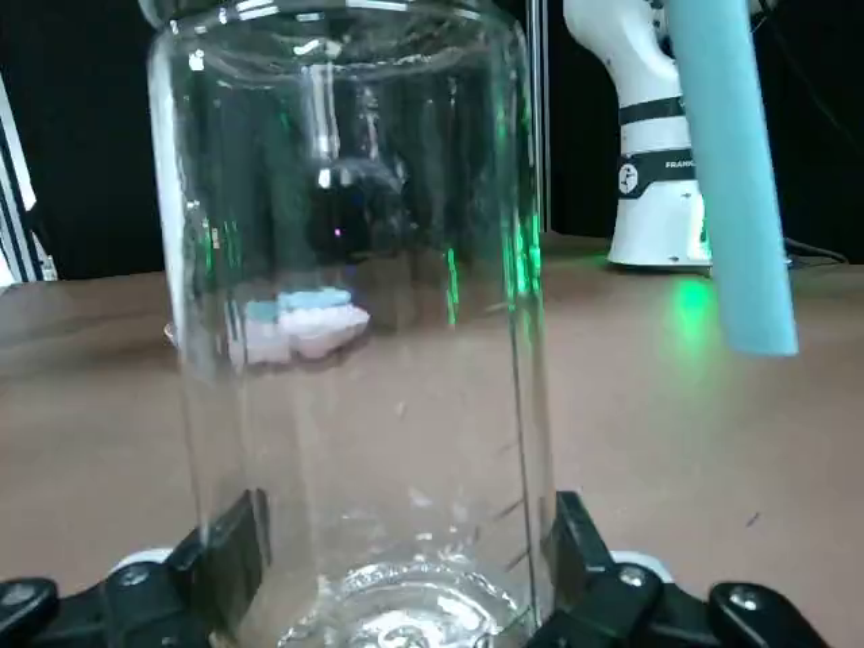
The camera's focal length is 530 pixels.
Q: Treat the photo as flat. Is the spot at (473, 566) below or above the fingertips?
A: Below
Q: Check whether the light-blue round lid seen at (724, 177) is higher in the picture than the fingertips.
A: Yes
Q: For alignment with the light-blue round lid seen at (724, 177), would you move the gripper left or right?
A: Right
